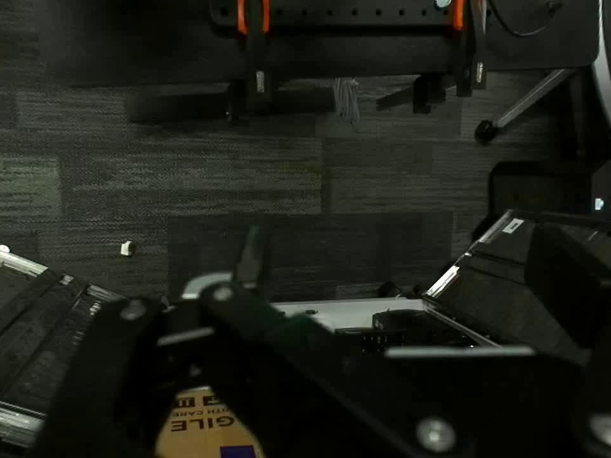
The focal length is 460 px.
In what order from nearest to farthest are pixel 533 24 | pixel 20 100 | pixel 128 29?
1. pixel 128 29
2. pixel 533 24
3. pixel 20 100

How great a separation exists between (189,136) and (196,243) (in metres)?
0.32

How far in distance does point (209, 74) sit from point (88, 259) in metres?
1.06

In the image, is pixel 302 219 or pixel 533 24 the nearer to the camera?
pixel 533 24

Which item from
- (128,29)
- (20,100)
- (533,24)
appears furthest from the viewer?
(20,100)

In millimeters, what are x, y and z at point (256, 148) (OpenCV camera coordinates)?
(-153, -251, 1454)

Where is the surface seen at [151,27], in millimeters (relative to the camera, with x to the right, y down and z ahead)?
(-147, -193, 448)

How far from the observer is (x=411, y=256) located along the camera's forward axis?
5.320 ft

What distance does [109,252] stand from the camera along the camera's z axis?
137.2cm

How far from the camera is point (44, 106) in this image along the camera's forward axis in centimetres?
129.0

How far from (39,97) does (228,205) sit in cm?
58.0

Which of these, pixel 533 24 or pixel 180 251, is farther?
pixel 180 251

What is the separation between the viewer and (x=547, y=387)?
8.4 centimetres

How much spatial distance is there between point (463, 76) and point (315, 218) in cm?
101.9

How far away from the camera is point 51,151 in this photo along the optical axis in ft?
4.29

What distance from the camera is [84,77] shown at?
0.44m

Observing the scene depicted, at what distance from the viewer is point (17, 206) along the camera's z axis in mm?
1305

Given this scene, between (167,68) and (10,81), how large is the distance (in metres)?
1.06

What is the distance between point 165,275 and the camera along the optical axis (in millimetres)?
1416

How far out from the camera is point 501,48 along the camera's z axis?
0.53 metres

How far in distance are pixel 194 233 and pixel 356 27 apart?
3.430 feet

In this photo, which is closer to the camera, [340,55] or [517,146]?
[340,55]

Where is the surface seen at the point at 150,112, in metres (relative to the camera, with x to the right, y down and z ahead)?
(-0.444, -0.336, 1.352)
